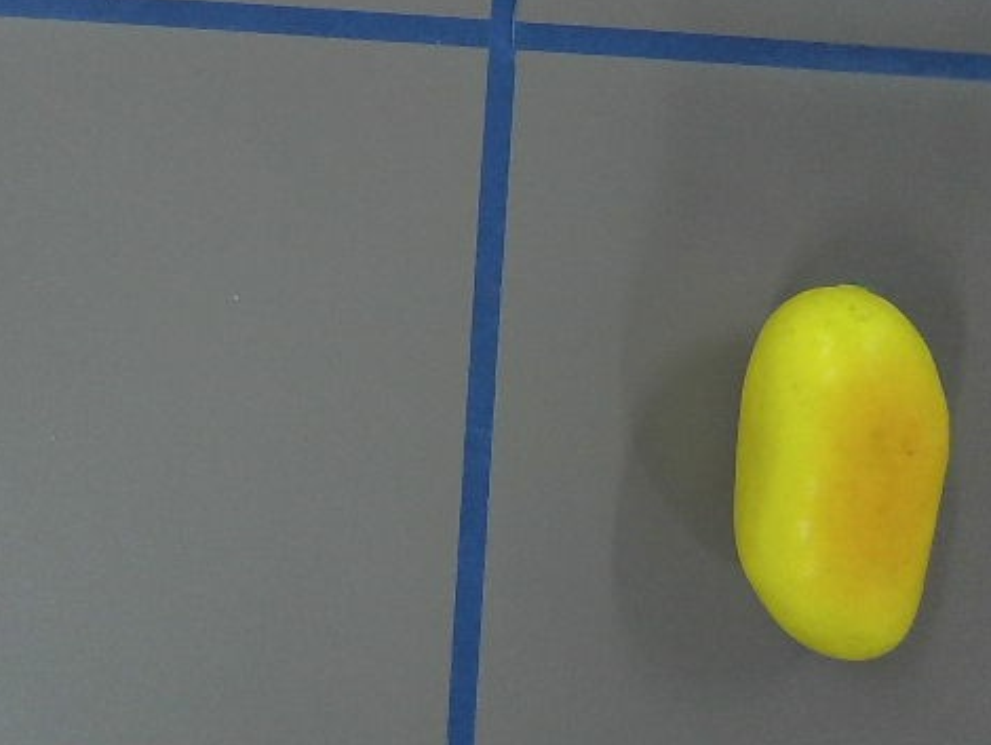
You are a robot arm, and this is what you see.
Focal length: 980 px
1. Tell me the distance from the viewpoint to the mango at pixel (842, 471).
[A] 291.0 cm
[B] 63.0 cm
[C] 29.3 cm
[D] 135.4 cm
C
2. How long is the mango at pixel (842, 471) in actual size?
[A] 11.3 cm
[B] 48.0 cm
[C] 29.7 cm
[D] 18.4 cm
A
